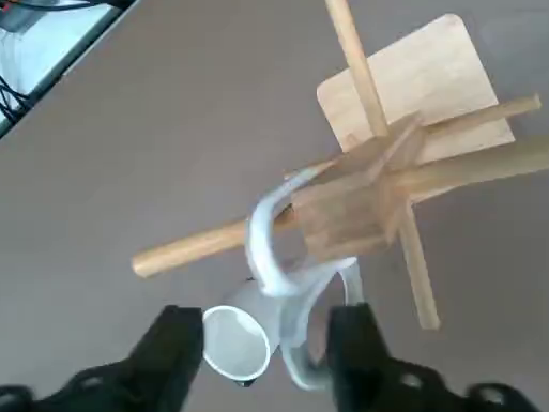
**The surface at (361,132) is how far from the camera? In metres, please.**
The depth is 0.436 m.

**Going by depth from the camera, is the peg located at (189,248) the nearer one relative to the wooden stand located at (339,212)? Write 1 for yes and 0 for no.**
0

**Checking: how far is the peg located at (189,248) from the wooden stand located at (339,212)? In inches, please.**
It comes to 2.5 in.

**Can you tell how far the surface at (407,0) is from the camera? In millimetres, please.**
Maybe 394 mm.

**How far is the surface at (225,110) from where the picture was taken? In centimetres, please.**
Somewhere near 50.4 cm.

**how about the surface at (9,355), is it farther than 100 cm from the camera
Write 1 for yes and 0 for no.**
0

